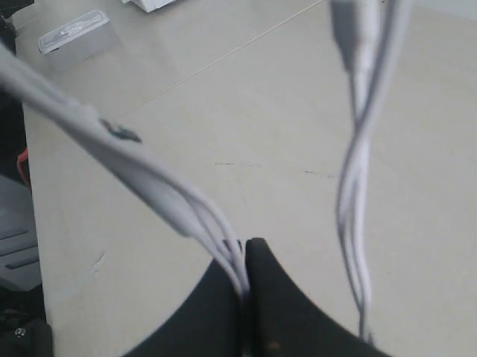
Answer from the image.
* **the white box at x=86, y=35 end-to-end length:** 17.3 cm
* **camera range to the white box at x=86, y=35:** 91.4 cm
